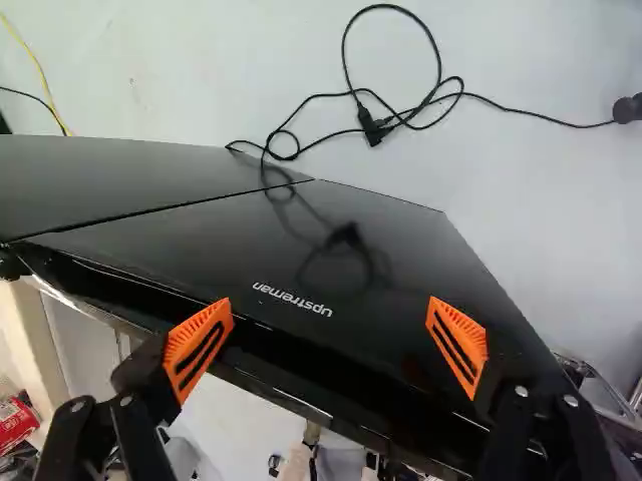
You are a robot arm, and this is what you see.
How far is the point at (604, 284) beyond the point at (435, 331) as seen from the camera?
60.9 centimeters
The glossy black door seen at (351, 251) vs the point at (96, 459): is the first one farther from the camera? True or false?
true
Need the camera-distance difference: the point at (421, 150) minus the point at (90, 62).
-23.0 centimeters
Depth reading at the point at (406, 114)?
77.2 centimeters
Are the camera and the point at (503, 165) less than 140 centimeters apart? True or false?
true
